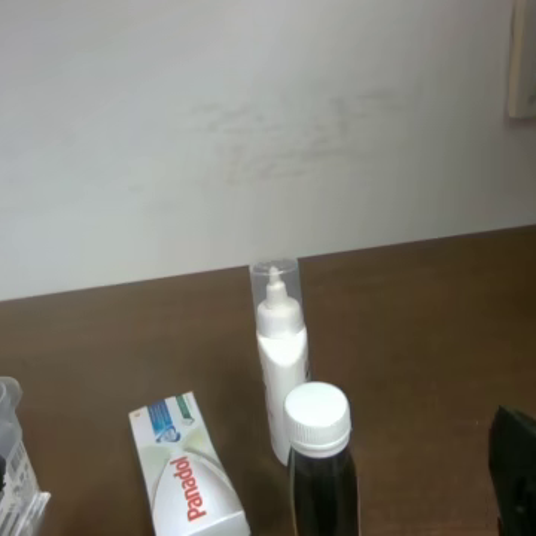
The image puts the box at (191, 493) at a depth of 292 mm.
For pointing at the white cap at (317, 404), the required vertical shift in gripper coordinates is down.
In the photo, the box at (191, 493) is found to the left of the gripper.
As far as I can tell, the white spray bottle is 291 mm from the camera.
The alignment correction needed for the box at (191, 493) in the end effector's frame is 18 mm left and 176 mm down.
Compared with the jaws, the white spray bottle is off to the right.
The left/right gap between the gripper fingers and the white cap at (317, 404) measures 45 mm right.
